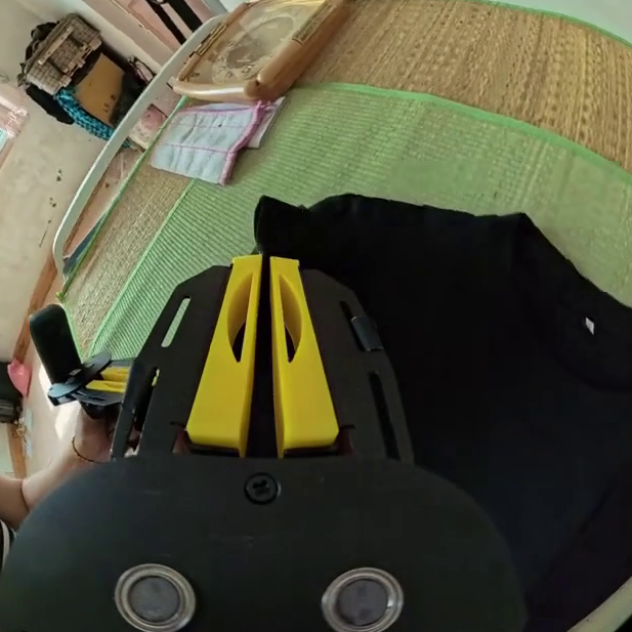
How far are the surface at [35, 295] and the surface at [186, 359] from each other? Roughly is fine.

4137 mm.

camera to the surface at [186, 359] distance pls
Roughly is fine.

74 mm.

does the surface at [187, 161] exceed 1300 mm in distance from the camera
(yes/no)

No.

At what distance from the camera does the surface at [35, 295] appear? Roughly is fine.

2445 mm.

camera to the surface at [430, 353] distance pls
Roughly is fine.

268 mm.

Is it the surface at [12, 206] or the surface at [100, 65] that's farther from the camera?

The surface at [12, 206].

